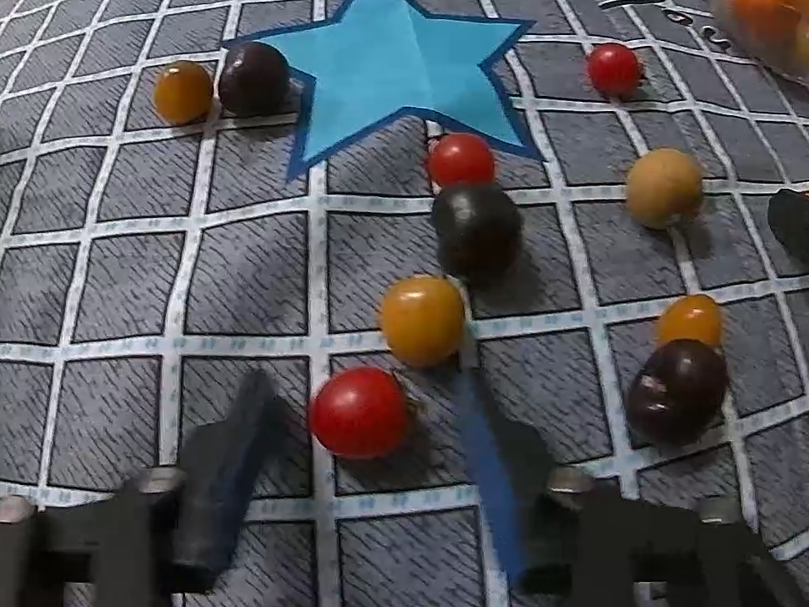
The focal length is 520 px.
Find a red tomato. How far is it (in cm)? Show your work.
Pixel: (360, 412)
Endpoints: (325, 448), (401, 383)
Apparent size = √((401 − 325)² + (448 − 383)²) = 100 px
True size ≈ 2.2 cm
Depth = focal length × true size ÷ apparent size = 520 × 2.2 ÷ 100 = 11.4 cm
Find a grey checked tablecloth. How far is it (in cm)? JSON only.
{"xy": [235, 280], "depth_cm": 14.3}
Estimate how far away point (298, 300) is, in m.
0.140
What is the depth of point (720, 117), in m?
0.181
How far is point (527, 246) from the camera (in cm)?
14.9
